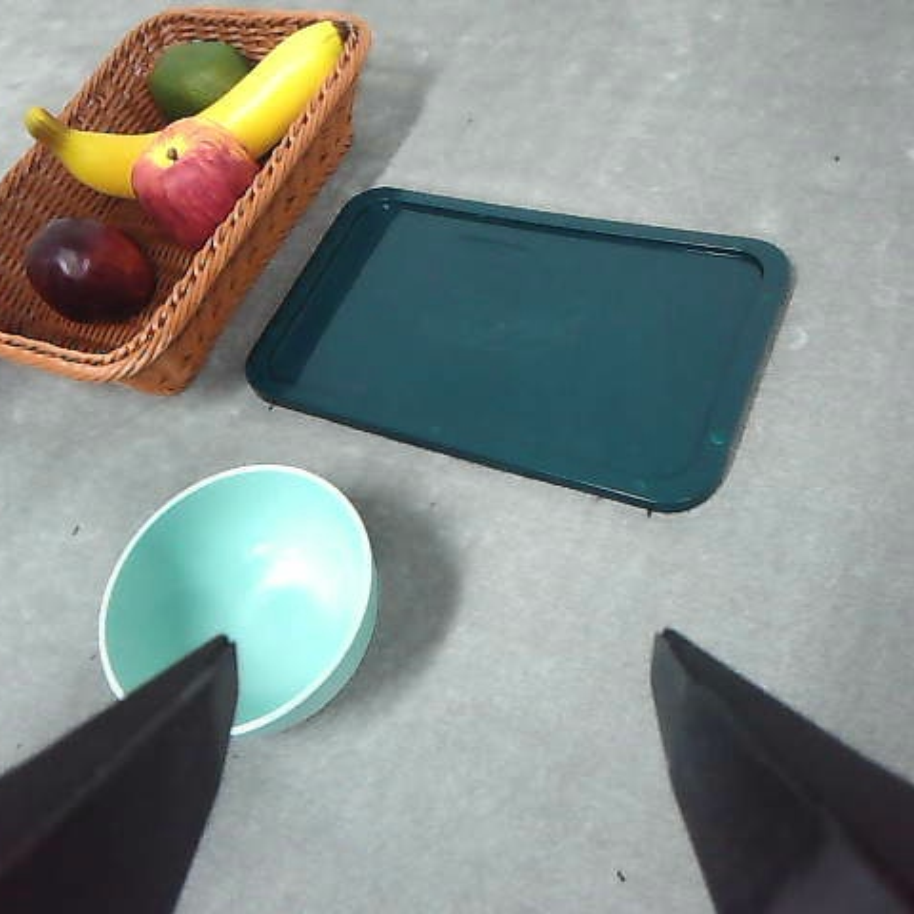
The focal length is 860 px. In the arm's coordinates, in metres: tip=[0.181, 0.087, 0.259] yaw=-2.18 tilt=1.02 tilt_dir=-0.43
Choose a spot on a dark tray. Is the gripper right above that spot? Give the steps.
Dark tray: at (522, 345)
Where the gripper would land: (628, 910)
Gap right in the picture ~ -0.021 m
Gap up in the picture ~ 0.263 m
Picture right, in the arm's axes = (cos(yaw), sin(yaw)) = (cos(-2.18), sin(-2.18)) = (-0.572, -0.820)
Picture up, in the arm's axes = (-sin(yaw), cos(yaw)) = (0.820, -0.572)
Move = gap right * picture right + gap up * picture up = -0.021 * (-0.572, -0.820) + 0.263 * (0.820, -0.572) = (0.228, -0.133) m
Goal = tip + move = (0.181, 0.087) + (0.228, -0.133) = (0.409, -0.046) m
Length of the move = sqrt(0.228**2 + (-0.133)**2) = 0.264 m
Lined up (within 0.02 m)? 0.264 >= 0.02, so no
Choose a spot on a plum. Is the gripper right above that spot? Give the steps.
Plum: at (88, 265)
Where the gripper would land: (628, 910)
Gap right in the picture ~ -0.253 m
Gap up in the picture ~ 0.321 m
Picture right, in the arm's axes = (cos(yaw), sin(yaw)) = (cos(-2.18), sin(-2.18)) = (-0.572, -0.820)
Picture up, in the arm's axes = (-sin(yaw), cos(yaw)) = (0.820, -0.572)
Move = gap right * picture right + gap up * picture up = -0.253 * (-0.572, -0.820) + 0.321 * (0.820, -0.572) = (0.408, 0.024) m
Goal = tip + move = (0.181, 0.087) + (0.408, 0.024) = (0.589, 0.111) m
Length of the move = sqrt(0.408**2 + 0.024**2) = 0.409 m
Lined up (within 0.02 m)? 0.409 >= 0.02, so no
